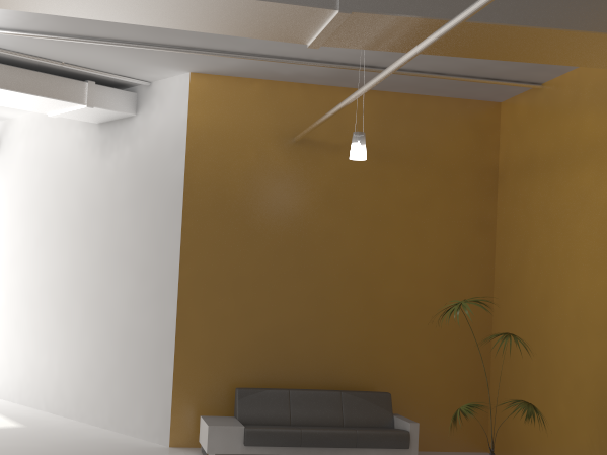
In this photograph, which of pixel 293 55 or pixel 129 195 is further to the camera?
pixel 129 195

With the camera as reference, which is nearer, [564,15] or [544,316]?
[564,15]

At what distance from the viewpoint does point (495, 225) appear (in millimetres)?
11649

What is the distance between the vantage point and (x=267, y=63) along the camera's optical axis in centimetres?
1031

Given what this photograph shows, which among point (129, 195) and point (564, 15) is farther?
point (129, 195)

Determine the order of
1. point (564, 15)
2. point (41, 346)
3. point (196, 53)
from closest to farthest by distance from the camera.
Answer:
point (564, 15), point (196, 53), point (41, 346)

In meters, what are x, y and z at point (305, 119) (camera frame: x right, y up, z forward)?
(0.02, 1.34, 11.17)

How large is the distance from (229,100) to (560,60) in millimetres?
4315

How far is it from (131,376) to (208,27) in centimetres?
544

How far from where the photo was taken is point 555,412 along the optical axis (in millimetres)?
9854

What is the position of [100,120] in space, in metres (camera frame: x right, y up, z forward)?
(-2.75, 1.45, 12.14)

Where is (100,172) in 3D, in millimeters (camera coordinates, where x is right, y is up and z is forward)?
(-2778, 749, 12253)

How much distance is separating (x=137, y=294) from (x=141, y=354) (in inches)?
30.0

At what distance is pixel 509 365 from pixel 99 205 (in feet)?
19.0

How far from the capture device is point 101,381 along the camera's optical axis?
11787 mm

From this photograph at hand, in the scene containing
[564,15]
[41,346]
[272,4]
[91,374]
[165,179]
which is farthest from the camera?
[41,346]

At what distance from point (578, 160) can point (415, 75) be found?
80.1 inches

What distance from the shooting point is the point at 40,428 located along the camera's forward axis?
11.4 metres

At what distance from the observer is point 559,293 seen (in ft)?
32.6

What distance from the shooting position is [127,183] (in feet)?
38.5

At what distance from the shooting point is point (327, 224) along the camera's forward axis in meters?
11.2

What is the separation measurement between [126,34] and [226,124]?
6.41ft

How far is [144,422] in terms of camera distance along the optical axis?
10969mm
